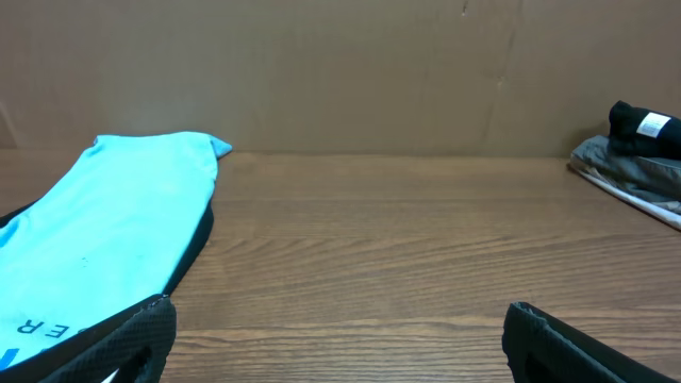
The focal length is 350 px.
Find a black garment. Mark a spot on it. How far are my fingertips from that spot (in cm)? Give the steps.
Where the fingertips would meet: pixel (338, 314), depth ~ 9.5 cm
Black garment: pixel (630, 143), depth ~ 53.7 cm
Forward = object depth - fingertip depth = 53.7 - 9.5 = 44.2 cm
Right of the fingertips ~ 45.5 cm
Down from the fingertips ~ -11.2 cm
Distance = sqrt(forward**2 + right**2 + down**2) = sqrt(44.2**2 + 45.5**2 + (-11.2)**2) = 64.4 cm
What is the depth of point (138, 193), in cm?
42.2
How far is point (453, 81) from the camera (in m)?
0.601
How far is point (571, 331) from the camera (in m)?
0.073
